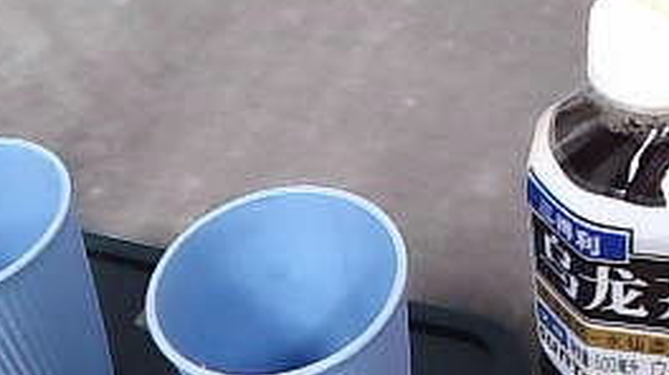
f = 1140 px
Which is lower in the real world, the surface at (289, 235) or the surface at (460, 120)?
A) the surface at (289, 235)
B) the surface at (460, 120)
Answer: B
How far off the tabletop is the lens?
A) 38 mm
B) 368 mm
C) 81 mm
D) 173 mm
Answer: B
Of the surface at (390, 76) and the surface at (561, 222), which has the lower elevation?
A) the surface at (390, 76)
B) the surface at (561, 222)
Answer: A
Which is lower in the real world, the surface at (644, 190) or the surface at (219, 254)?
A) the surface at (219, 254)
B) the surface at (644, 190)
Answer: A
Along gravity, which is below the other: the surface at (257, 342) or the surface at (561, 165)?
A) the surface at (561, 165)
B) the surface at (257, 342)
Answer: B
